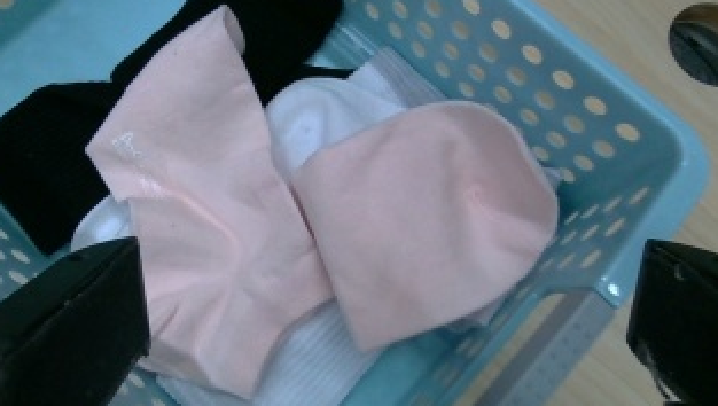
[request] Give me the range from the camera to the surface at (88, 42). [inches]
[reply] Roughly 10.1 in
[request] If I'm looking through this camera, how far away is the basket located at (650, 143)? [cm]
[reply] Roughly 18.0 cm
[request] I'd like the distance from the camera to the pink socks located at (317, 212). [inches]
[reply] Roughly 8.0 in
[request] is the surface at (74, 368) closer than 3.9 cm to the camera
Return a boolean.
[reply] False
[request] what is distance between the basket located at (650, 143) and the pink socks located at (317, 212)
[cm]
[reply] Roughly 12.5 cm
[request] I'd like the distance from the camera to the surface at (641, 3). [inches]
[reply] Roughly 11.0 in
